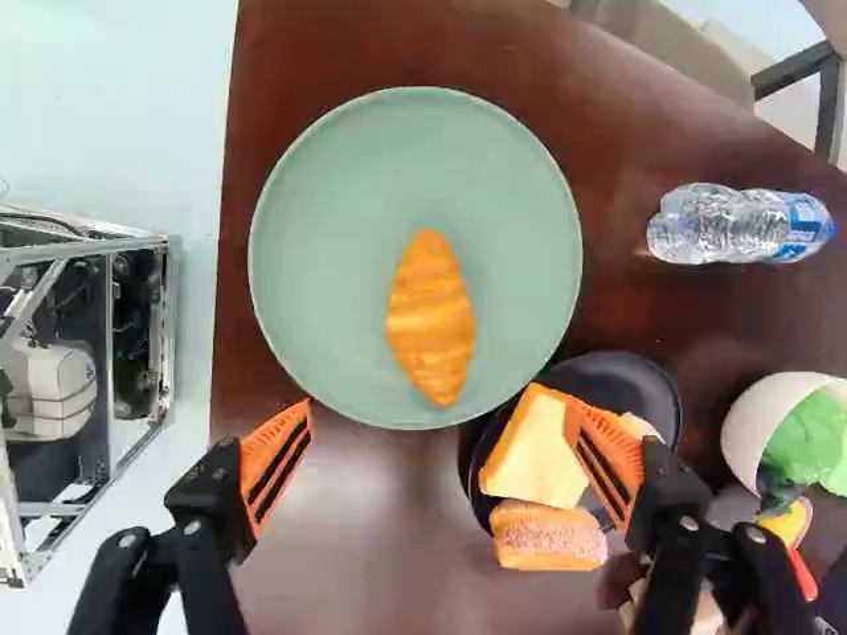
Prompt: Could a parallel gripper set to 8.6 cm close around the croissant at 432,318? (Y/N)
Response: Y

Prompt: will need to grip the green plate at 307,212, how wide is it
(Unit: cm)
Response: 24.9 cm

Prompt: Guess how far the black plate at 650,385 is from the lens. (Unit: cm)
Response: 33.7 cm

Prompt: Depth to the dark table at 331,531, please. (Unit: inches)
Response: 12.4 in

